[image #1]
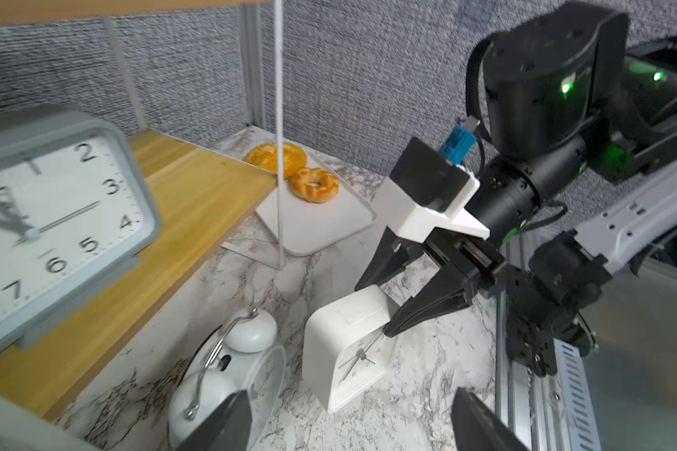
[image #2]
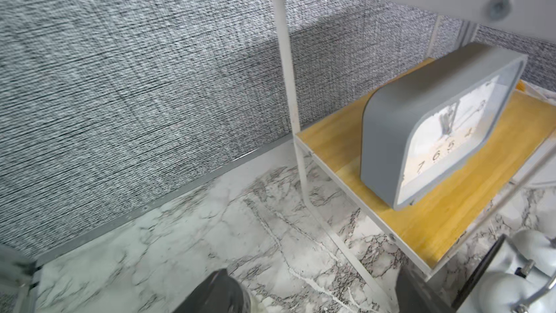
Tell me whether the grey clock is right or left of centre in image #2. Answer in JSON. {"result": "right"}
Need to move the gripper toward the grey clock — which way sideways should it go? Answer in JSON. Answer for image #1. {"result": "left"}
